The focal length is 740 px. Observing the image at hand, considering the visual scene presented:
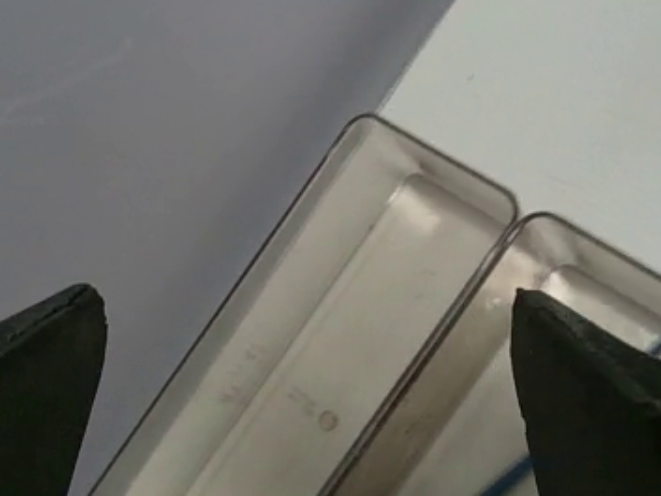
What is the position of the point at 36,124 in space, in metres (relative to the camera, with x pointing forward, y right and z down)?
(0.260, -0.105, -0.044)

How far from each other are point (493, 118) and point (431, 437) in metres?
0.14

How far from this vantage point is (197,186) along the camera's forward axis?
334 mm

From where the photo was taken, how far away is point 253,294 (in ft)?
1.12

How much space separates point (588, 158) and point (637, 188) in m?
0.02

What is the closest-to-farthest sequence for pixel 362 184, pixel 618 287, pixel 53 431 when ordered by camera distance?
pixel 53 431 → pixel 618 287 → pixel 362 184

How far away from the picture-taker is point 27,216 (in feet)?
0.91

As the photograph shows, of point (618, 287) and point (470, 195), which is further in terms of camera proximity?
point (470, 195)

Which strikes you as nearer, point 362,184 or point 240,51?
point 240,51

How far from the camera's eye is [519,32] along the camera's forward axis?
1.071 ft

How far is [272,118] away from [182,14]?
3.08 inches

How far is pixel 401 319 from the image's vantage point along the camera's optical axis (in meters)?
0.31

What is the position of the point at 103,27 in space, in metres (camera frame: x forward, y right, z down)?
(0.259, -0.081, -0.079)

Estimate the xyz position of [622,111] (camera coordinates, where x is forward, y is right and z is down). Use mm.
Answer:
(297, 119, -56)

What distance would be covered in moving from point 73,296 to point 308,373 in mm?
198

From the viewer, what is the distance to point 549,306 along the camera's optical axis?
0.13 m

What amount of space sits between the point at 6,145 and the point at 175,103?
0.233ft

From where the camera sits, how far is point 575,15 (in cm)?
31.7

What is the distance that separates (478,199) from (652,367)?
0.21m

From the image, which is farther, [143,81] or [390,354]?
[390,354]

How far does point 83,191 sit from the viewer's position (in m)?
0.29

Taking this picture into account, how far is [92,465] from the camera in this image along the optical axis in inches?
14.70

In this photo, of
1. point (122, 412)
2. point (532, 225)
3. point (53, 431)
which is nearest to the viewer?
point (53, 431)
